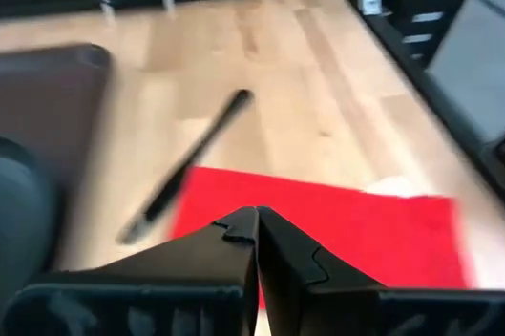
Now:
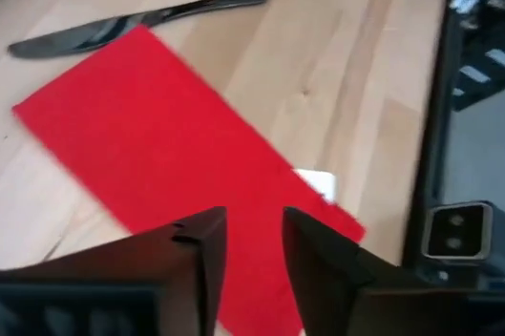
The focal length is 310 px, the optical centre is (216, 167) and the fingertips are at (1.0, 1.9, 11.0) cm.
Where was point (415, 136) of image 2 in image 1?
[420, 108]
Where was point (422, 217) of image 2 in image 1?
[479, 159]
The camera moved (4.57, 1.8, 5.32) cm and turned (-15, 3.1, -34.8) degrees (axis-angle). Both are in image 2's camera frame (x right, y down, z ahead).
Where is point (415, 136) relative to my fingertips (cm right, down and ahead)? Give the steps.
Match in image 1: (420, 108)
Lens distortion: small, but there's too little parallax to triangulate reliably
Depth ≈ 29.9 cm
Right of the camera ≈ 19.4 cm
Down from the camera ≈ -3.1 cm
Offset = (right, down, depth) − fingertips = (19.4, -3.1, 29.9) − (1.0, 1.9, 11.0) = (18.4, -5.0, 18.9) cm
Between the fingers? no
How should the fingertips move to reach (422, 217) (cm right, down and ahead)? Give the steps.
Match in image 1: (479, 159)
Lens distortion: small
Corrected for the turn = (479, 159) rotated by (15, -3.1, 34.8) degrees = (430, 223)
Disparity in x = 430 − 422 = 8 px, too small to triangulate
Depth ≈ 25.5 cm
Right of the camera ≈ 17.1 cm
Down from the camera ≈ 4.1 cm
Offset = (right, down, depth) − fingertips = (17.1, 4.1, 25.5) − (1.0, 1.9, 11.0) = (16.1, 2.2, 14.5) cm
Between the fingers? no
